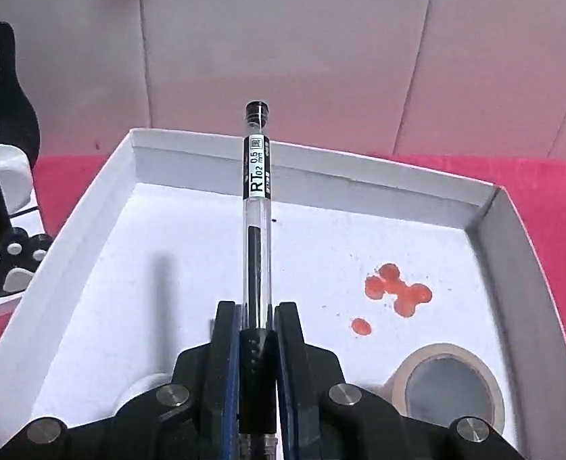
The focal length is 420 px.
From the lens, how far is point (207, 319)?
203 mm

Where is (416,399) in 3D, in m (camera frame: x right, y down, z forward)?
(0.049, 0.061, 0.137)

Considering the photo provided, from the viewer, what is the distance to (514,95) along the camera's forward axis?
30.9cm

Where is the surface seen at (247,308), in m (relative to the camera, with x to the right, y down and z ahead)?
(-0.010, 0.022, 0.116)

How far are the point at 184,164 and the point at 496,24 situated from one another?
256 millimetres

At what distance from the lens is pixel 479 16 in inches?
10.13

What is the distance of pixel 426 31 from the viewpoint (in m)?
0.262

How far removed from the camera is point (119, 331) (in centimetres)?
19.0

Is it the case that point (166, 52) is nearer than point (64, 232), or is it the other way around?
point (64, 232)

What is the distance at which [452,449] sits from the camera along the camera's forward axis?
0.067m

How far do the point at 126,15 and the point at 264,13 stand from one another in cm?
8.7

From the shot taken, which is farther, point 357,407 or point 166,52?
point 166,52

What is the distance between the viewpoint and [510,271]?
0.227m

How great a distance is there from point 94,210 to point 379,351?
16.6 centimetres

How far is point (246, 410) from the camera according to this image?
0.103 metres

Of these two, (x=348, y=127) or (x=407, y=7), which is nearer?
(x=407, y=7)

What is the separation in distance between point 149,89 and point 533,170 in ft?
1.129
